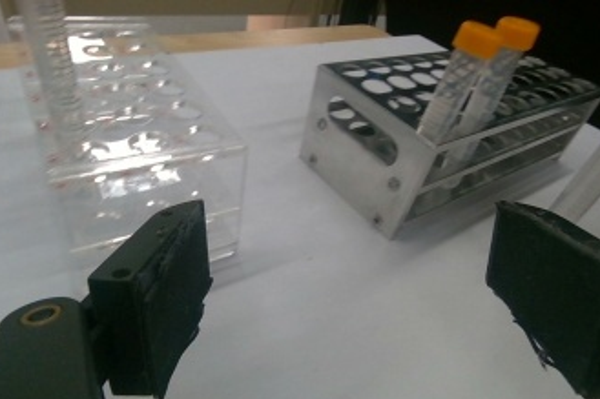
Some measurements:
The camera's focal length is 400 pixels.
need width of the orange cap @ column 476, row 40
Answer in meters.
0.020 meters.

